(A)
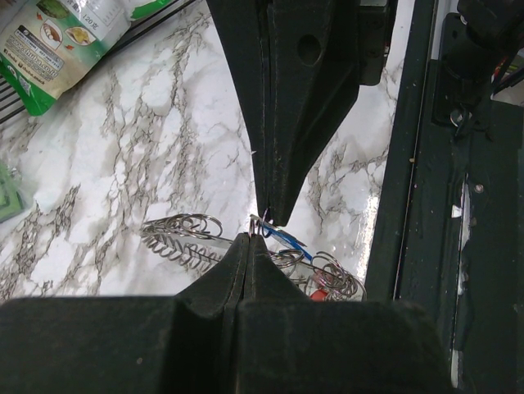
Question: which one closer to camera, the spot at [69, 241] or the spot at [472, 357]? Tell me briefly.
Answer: The spot at [472, 357], it seems.

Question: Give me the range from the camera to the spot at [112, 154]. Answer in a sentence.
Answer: The camera is 42.8 cm from the spot at [112, 154].

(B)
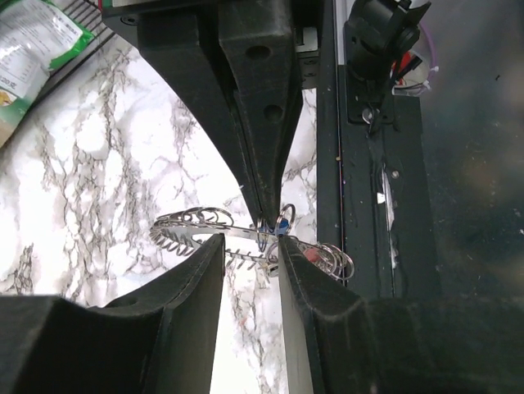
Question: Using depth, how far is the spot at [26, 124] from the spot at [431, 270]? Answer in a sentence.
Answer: I'd say 61.4 cm.

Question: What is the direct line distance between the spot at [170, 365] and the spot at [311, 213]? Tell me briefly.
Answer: Close to 38.8 cm.

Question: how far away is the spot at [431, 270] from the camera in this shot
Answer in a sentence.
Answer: That's 42.0 cm.

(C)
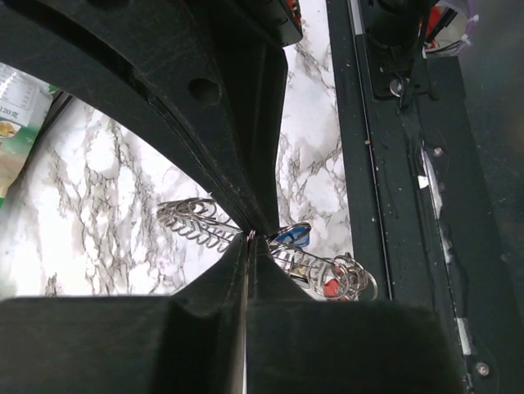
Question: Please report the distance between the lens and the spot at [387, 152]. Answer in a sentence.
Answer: I'd say 40.2 cm.

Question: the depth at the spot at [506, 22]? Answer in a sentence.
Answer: The depth is 43.2 cm.

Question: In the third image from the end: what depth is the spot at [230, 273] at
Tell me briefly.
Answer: Close to 9.5 cm.

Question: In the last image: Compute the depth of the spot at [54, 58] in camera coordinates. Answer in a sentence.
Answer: It's roughly 7.4 cm from the lens.

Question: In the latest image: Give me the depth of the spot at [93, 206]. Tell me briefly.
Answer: Estimated at 43.0 cm.

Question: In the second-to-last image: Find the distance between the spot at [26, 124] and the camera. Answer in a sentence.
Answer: The camera is 47.4 cm from the spot at [26, 124].

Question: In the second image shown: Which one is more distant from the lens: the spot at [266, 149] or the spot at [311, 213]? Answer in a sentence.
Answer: The spot at [311, 213] is farther.

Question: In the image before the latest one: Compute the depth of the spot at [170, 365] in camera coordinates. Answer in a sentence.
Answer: That's 6.3 cm.

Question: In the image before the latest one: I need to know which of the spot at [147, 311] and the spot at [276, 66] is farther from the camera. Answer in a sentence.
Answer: That would be the spot at [276, 66].

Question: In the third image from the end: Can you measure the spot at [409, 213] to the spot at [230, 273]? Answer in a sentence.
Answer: It comes to 34.7 cm.

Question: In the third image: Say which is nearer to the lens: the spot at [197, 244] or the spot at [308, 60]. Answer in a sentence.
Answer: That would be the spot at [197, 244].

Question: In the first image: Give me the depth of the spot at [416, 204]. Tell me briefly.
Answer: Somewhere near 39.1 cm.

